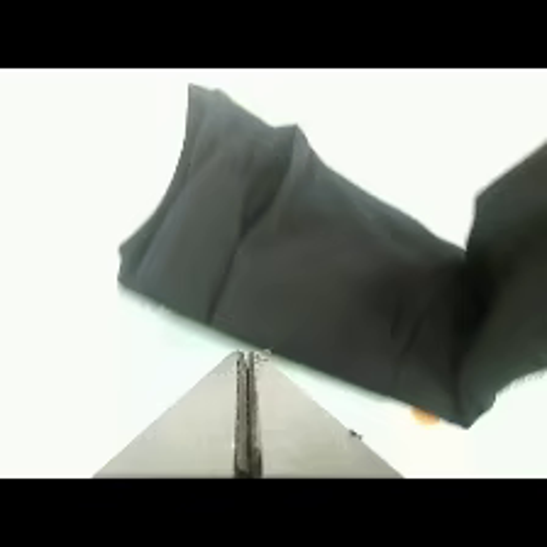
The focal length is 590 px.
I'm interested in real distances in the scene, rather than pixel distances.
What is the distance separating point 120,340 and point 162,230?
7.8 cm

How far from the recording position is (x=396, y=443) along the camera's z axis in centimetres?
48.7

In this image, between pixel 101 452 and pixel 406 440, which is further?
pixel 406 440

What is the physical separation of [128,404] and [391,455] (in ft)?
0.751

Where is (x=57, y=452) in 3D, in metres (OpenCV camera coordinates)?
(-0.121, 0.104, 0.359)

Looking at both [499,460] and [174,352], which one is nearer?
[174,352]

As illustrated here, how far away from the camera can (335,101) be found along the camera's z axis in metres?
0.480

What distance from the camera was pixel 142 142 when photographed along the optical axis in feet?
1.311

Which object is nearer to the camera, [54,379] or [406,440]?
[54,379]

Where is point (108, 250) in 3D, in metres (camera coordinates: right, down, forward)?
(-0.096, -0.021, 0.384)

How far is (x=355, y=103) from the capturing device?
490 millimetres

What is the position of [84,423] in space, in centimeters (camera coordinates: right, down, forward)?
(-10.7, 8.8, 36.8)

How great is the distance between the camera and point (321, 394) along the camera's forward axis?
0.454 metres

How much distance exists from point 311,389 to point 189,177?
184 millimetres

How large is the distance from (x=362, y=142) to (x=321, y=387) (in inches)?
8.09

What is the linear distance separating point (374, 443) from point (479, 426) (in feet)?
0.399

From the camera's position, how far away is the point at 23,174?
36.1 cm

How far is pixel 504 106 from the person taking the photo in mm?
574

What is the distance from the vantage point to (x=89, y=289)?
376mm

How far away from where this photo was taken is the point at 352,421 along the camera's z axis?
468 millimetres

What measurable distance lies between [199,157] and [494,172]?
316mm
